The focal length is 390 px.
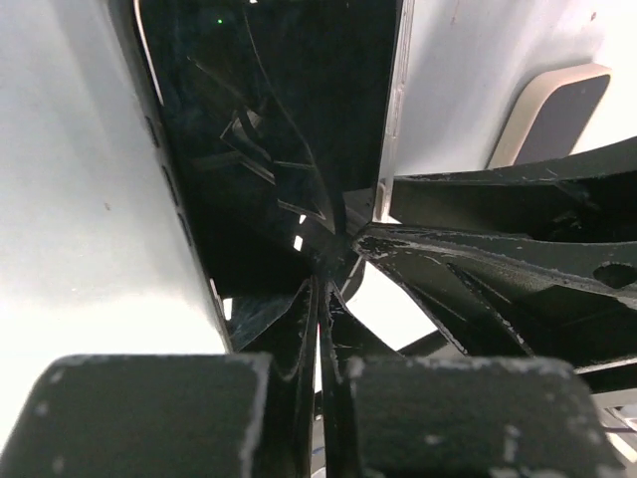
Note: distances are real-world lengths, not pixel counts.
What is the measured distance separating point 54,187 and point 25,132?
0.01 meters

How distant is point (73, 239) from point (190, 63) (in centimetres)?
5.5

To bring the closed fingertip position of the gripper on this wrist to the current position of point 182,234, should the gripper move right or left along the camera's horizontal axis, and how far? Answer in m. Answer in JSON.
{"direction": "left", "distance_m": 0.042}

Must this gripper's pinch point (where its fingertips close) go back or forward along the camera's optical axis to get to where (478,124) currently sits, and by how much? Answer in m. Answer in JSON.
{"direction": "forward", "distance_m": 0.038}

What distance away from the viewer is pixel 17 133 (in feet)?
0.27

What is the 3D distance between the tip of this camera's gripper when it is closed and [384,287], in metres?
0.10

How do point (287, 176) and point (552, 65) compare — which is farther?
point (552, 65)

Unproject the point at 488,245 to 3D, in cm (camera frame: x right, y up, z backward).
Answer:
(5.5, -0.1, -12.7)

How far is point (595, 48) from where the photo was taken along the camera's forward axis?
21.2 centimetres

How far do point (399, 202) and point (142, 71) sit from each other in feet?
0.36

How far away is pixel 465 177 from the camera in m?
0.15

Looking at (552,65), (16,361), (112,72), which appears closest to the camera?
(112,72)

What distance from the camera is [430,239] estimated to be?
0.14 metres

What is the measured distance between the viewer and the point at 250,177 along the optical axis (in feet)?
0.40

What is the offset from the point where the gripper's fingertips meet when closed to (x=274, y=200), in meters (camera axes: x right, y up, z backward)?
(-0.014, 0.032, 0.017)

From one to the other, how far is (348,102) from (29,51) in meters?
0.08

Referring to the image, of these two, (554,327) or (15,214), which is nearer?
(15,214)

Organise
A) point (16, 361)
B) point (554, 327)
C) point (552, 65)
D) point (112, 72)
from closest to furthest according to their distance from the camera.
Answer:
point (112, 72) < point (16, 361) < point (554, 327) < point (552, 65)

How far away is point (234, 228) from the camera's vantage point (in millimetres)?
131

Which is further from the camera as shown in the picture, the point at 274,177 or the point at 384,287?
the point at 384,287

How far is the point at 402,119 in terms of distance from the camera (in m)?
0.15

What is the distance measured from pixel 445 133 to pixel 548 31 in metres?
0.07

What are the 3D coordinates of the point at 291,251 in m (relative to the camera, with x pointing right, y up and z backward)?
(-0.012, -0.004, -0.148)

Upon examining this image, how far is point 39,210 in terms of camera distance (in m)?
0.09

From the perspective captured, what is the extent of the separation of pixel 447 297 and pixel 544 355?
0.04 m

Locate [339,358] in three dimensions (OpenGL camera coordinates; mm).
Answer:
(4, -23, -76)

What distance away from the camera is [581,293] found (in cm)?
12.3
